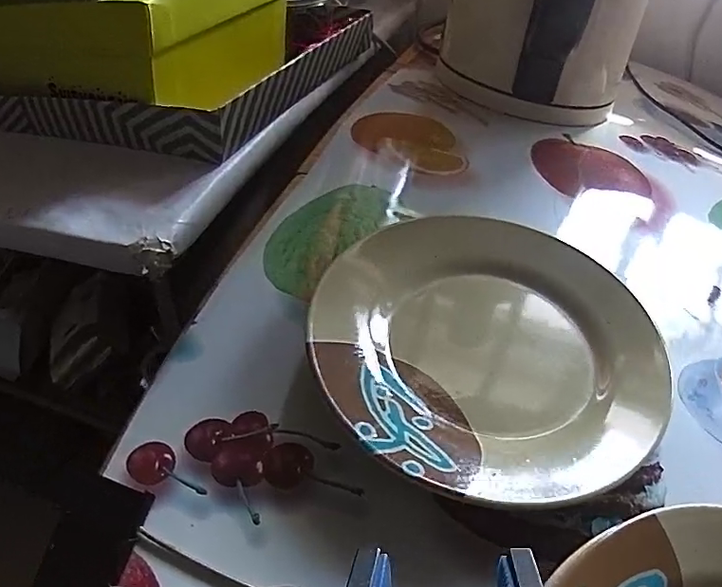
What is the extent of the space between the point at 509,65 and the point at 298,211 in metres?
0.195

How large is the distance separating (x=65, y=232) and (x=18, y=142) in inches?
5.86

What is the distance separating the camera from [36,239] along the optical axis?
30.1 centimetres

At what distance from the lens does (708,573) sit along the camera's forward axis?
0.161 metres

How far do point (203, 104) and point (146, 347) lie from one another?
0.278 metres

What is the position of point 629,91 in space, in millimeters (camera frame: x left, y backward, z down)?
(-239, -484, -201)

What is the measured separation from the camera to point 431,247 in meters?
0.264

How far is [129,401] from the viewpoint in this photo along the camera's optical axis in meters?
0.536

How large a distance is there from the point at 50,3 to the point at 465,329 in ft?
1.085

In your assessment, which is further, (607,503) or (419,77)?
(419,77)

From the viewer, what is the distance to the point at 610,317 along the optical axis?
24.1 cm

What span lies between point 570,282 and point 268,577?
181mm

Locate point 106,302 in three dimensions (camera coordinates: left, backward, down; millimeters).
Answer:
(251, -539, -1)

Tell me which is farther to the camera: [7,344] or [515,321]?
[7,344]

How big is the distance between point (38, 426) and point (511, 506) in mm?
740

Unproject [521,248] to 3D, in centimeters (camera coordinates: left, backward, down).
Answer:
(-7.4, -26.7, -2.2)

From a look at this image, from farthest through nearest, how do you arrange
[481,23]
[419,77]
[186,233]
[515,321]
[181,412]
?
1. [419,77]
2. [481,23]
3. [186,233]
4. [515,321]
5. [181,412]

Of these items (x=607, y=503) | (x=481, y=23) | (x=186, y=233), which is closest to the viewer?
(x=607, y=503)

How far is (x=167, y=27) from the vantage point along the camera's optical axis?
0.993 feet

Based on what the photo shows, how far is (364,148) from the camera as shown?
1.139 feet

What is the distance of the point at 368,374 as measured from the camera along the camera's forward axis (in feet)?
0.695

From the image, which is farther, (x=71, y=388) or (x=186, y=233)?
(x=71, y=388)

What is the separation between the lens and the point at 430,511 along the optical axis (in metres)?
0.189
